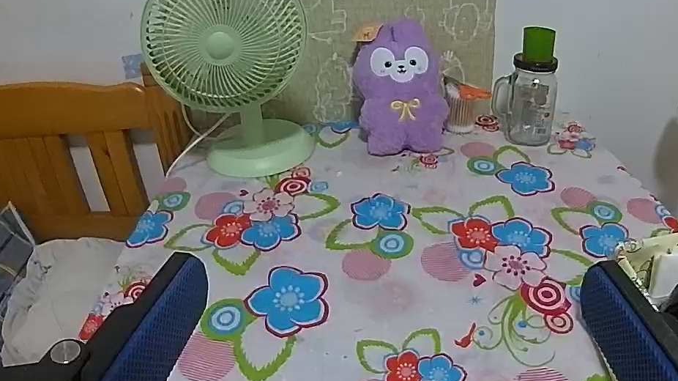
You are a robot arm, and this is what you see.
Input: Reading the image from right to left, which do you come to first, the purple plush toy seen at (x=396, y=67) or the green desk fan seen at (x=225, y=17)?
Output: the purple plush toy
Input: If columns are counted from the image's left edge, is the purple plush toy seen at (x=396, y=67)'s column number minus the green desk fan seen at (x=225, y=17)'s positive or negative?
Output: positive
